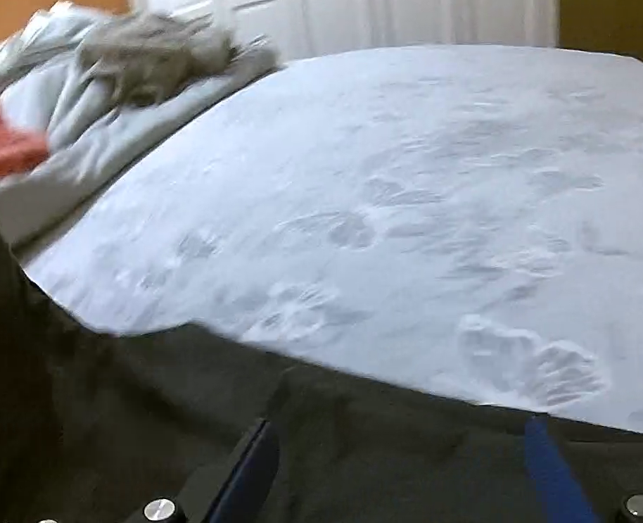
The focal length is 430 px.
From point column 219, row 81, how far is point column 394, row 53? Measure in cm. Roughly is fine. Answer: 55 cm
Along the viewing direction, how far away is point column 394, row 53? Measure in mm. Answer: 1274 mm
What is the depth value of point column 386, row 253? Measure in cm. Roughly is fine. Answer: 36 cm
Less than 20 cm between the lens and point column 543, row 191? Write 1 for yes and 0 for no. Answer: 0
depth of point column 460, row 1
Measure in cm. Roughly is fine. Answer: 175 cm
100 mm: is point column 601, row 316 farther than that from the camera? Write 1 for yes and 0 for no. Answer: 1
